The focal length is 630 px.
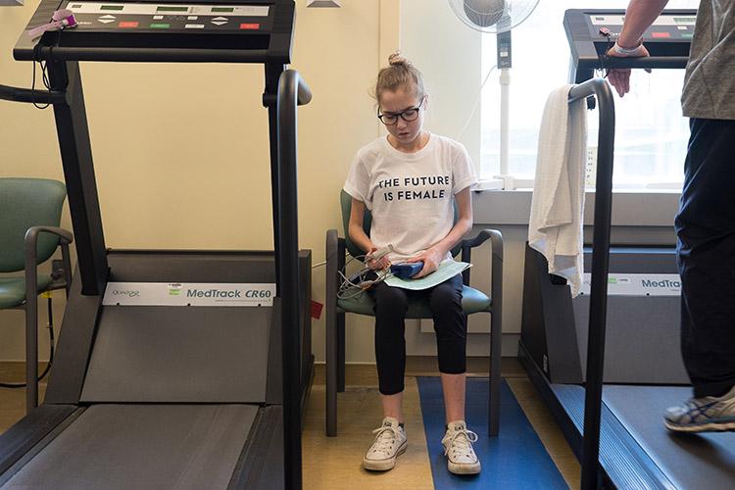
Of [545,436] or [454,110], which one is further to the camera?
[454,110]

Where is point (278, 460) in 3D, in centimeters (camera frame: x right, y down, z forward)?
(-23, 56, 164)

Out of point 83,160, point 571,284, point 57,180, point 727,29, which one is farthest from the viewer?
point 57,180

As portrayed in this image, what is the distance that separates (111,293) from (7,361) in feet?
2.48

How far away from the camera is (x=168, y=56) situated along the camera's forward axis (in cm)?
165

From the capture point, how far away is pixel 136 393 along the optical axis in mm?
1979

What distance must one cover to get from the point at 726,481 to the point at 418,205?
3.88 ft

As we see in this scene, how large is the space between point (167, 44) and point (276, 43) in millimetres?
310

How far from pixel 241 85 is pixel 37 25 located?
87cm

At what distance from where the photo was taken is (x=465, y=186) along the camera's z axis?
220 cm

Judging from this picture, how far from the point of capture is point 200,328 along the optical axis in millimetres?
2135

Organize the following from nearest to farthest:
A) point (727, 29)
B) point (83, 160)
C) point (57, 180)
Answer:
point (727, 29), point (83, 160), point (57, 180)

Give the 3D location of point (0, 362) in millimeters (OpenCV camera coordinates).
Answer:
(-1518, 484, 2596)

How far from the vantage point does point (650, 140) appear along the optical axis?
283 cm

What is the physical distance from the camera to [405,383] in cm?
260

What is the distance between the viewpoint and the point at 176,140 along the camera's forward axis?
2518 millimetres

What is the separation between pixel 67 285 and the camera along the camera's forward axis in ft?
7.47

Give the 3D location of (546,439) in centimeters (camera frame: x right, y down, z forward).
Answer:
(59, 65, 208)

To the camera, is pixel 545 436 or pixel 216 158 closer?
pixel 545 436

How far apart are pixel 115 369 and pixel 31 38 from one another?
1027mm

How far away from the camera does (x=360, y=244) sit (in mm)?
2184

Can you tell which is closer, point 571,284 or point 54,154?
point 571,284

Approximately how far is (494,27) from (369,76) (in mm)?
517
